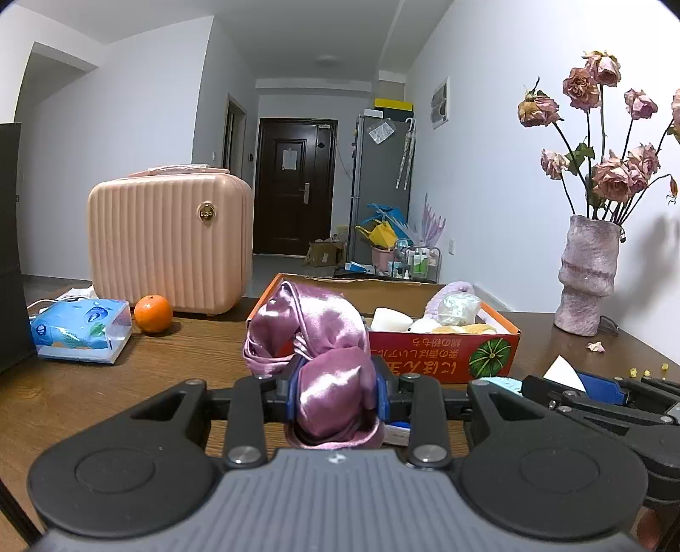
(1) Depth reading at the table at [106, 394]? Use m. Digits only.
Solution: 0.27
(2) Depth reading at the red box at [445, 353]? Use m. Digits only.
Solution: 0.35
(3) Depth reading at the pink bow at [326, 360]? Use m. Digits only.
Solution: 0.13
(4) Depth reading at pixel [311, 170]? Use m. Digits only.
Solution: 4.57
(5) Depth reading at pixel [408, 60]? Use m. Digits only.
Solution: 2.78
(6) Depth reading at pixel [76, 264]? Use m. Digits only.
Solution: 2.55
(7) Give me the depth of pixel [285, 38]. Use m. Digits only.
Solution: 2.65
